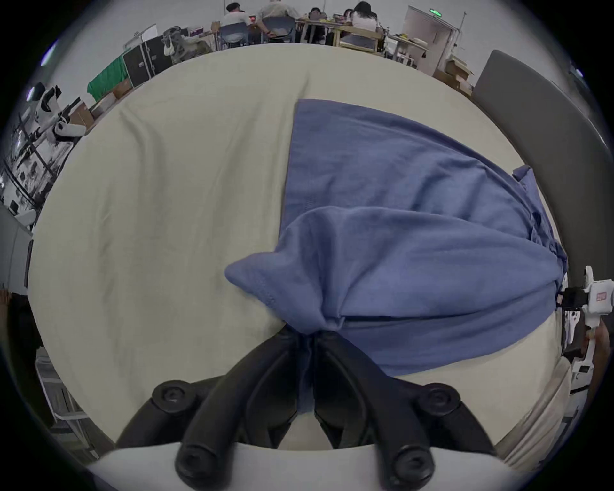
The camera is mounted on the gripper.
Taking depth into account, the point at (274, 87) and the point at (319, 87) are 7.7 centimeters apart.
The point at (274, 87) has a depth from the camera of 22.4 centimeters.
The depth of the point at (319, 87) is 23.4 centimeters.
